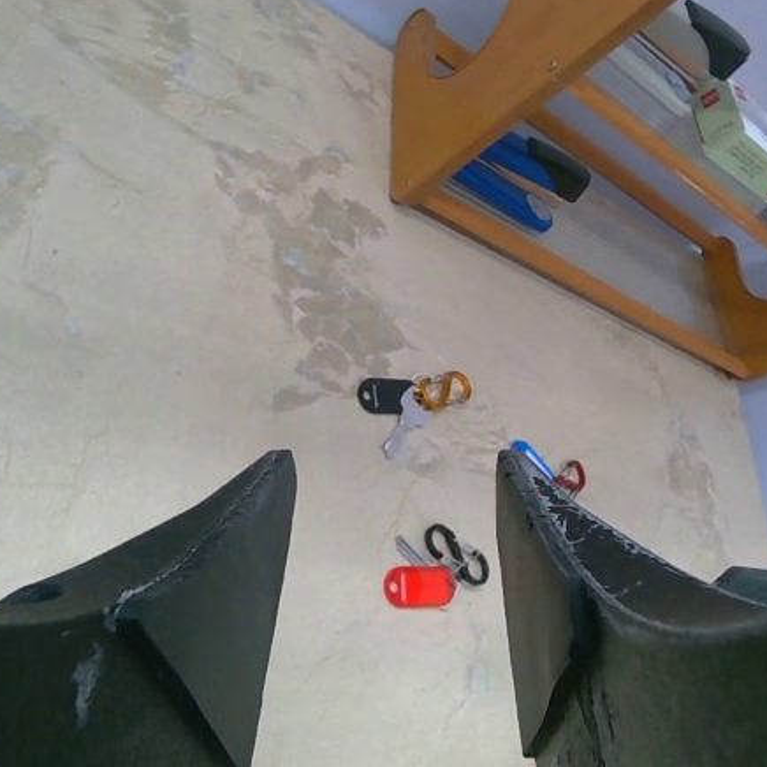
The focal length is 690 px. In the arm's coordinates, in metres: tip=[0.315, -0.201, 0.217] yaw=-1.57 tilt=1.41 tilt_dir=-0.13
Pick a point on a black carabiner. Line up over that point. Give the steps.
Black carabiner: pixel (461, 555)
Spot straight below the gripper: (92, 601)
Error right in the picture ~ 0.202 m
Error up in the picture ~ 0.050 m
Picture right, in the arm's axes = (cos(yaw), sin(yaw)) = (cos(-1.57), sin(-1.57)) = (0.001, -1.000)
Picture up, in the arm's axes = (-sin(yaw), cos(yaw)) = (1.000, 0.001)
Move = error right * picture right + error up * picture up = 0.202 * (0.001, -1.000) + 0.050 * (1.000, 0.001) = (0.050, -0.202) m
Goal = tip + move = (0.315, -0.201) + (0.050, -0.202) = (0.365, -0.403) m
Length of the move = sqrt(0.050**2 + (-0.202)**2) = 0.208 m
Already lined up (within 0.02 m)? 0.208 >= 0.02, so no
